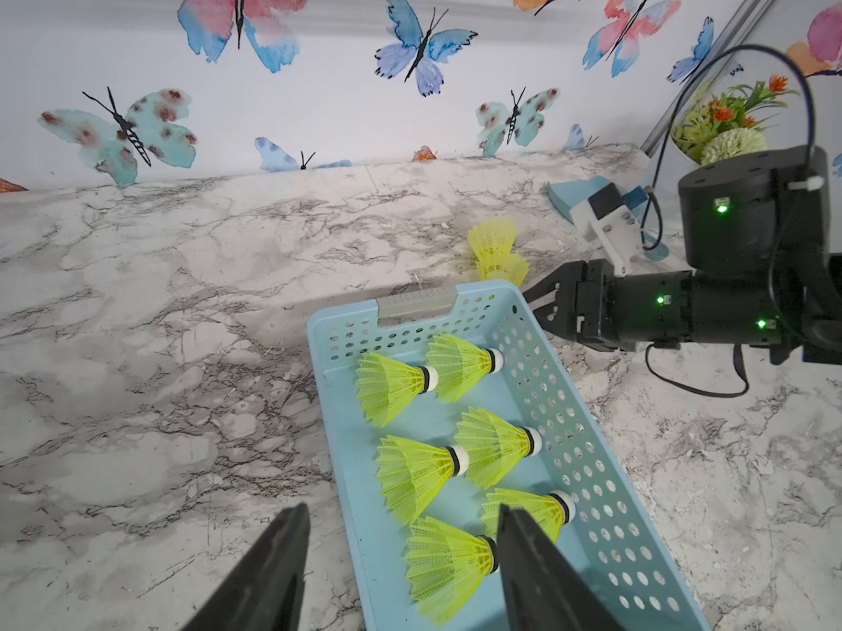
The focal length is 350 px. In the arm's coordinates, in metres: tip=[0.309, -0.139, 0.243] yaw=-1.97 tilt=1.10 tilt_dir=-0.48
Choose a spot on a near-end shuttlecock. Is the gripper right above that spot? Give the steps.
Near-end shuttlecock: at (390, 382)
Spot straight below the gripper: (362, 563)
Gap right in the image: about 0.020 m
Gap up in the image: about 0.129 m
Image right, in the arm's axes = (cos(yaw), sin(yaw)) = (cos(-1.97), sin(-1.97)) = (-0.389, -0.921)
Image up, in the arm's axes = (-sin(yaw), cos(yaw)) = (0.921, -0.389)
Move = gap right * image right + gap up * image up = 0.020 * (-0.389, -0.921) + 0.129 * (0.921, -0.389) = (0.111, -0.069) m
Target = tip + move = (0.309, -0.139) + (0.111, -0.069) = (0.420, -0.208) m
Length of the move = sqrt(0.111^2 + (-0.069)^2) = 0.131 m
Lined up (within 0.02 m)? 0.131 >= 0.02, so no
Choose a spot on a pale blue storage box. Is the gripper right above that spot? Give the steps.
Pale blue storage box: at (611, 546)
Spot straight below the gripper: (362, 563)
Gap right in the image: about 0.204 m
Gap up in the image: about 0.015 m
Image right, in the arm's axes = (cos(yaw), sin(yaw)) = (cos(-1.97), sin(-1.97)) = (-0.389, -0.921)
Image up, in the arm's axes = (-sin(yaw), cos(yaw)) = (0.921, -0.389)
Move = gap right * image right + gap up * image up = 0.204 * (-0.389, -0.921) + 0.015 * (0.921, -0.389) = (-0.066, -0.194) m
Target = tip + move = (0.309, -0.139) + (-0.066, -0.194) = (0.243, -0.333) m
Length of the move = sqrt((-0.066)^2 + (-0.194)^2) = 0.205 m
Lined up (within 0.02 m)? 0.205 >= 0.02, so no
